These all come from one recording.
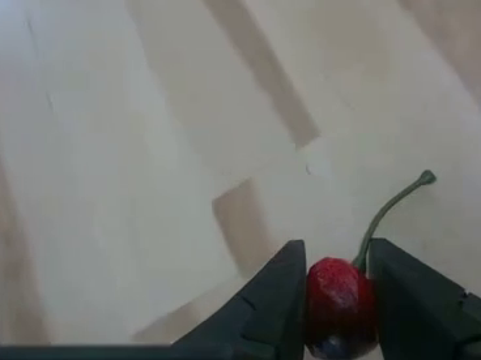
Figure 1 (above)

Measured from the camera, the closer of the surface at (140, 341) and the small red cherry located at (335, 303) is the small red cherry located at (335, 303).
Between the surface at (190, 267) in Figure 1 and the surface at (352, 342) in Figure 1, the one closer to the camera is the surface at (352, 342) in Figure 1.
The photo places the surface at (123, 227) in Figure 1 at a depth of 15.5 cm.
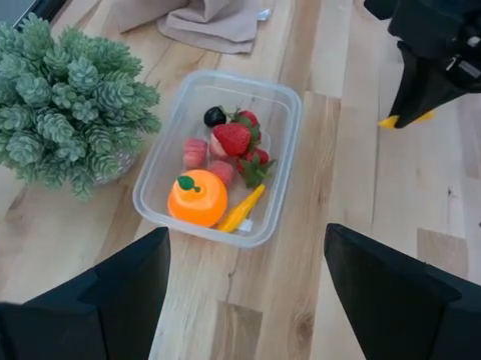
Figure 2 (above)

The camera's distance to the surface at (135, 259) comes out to 7.7 cm.
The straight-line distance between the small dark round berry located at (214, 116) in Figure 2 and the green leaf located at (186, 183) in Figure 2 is 10.1 cm.
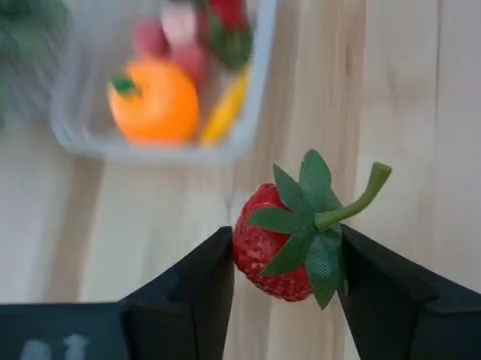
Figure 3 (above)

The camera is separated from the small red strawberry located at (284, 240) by 9.3 cm.
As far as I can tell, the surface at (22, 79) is 19.8 cm from the camera.
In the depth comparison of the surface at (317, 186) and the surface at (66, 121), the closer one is the surface at (317, 186).
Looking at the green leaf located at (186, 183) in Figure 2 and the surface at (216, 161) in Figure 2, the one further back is the surface at (216, 161) in Figure 2.
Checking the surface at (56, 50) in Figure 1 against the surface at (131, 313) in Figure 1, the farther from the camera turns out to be the surface at (56, 50) in Figure 1.
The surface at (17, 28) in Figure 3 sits 17.7 cm from the camera.
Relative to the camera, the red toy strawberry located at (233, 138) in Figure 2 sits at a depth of 30.8 cm.
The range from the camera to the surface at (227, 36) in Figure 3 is 20.3 cm.
